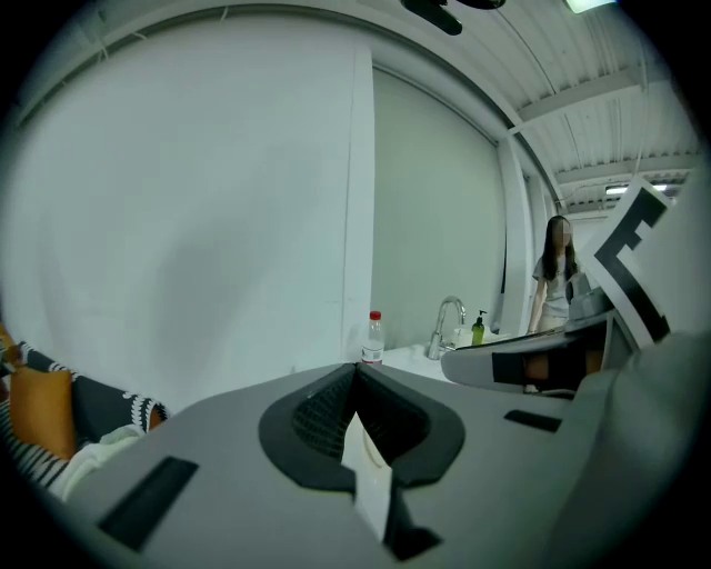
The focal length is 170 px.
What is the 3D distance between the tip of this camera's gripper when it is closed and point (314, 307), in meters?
0.430

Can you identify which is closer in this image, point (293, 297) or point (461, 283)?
point (293, 297)

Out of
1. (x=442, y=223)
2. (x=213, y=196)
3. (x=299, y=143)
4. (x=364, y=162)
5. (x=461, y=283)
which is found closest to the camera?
(x=213, y=196)

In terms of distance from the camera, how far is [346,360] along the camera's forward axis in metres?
0.566

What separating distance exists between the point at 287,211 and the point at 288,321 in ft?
1.111

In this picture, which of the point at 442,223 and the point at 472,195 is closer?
the point at 442,223

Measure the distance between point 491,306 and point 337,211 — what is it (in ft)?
5.701

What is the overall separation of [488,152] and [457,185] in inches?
41.31

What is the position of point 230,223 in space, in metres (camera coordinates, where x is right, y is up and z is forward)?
(-0.373, 0.177, 0.414)

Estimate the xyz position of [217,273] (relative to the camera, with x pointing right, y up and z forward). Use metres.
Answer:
(-0.411, 0.029, 0.412)

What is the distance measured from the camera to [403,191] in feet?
2.808

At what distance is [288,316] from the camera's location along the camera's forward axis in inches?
19.34

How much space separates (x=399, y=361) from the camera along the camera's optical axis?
61.5 centimetres

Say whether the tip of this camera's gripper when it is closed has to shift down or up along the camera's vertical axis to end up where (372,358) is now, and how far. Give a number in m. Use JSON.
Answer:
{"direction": "down", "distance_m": 0.174}

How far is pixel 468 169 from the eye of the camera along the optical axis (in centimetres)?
111.8

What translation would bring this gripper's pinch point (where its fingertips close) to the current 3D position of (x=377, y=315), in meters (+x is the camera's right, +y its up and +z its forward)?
(0.054, -0.041, 0.385)

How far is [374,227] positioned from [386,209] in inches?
4.87

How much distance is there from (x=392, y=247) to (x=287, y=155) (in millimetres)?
621

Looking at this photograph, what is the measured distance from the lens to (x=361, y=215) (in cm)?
54.5

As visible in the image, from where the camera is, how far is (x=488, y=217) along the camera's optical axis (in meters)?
1.270

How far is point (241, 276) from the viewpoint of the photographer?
17.25 inches

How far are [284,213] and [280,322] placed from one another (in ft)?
1.096

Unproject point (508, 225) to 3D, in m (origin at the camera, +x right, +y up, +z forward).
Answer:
(1.693, 0.656, 1.441)

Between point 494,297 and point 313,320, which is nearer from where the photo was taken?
point 313,320

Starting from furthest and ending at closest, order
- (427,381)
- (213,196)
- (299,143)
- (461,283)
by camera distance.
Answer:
(461,283), (299,143), (213,196), (427,381)

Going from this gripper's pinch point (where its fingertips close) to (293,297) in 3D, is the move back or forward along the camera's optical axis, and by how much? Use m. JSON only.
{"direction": "forward", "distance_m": 0.384}

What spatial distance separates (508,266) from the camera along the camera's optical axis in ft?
4.857
